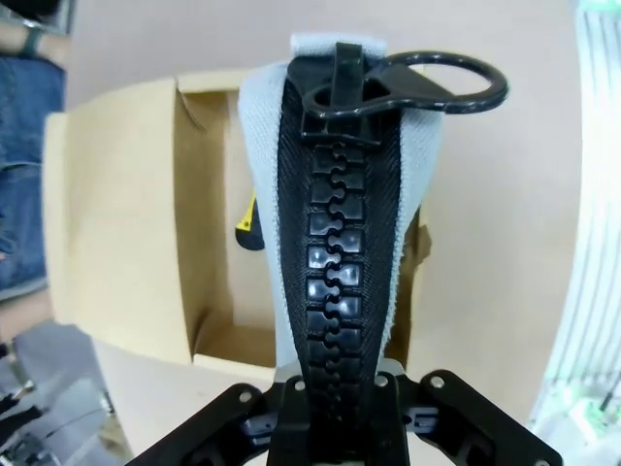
Prompt: Guess how far the chunky black zipper located at <335, 252> is from the lens. Tell me briefly.
Response: Around 3.2 inches.

Prompt: Let me check the distance from pixel <549, 390> to the chunky black zipper located at <335, 252>. Tell me briefly.
Response: They're about 23.0 inches apart.

Prompt: Depth estimate for pixel <549, 390>, please. Tell me briefly.
Response: It's about 17.5 inches away.

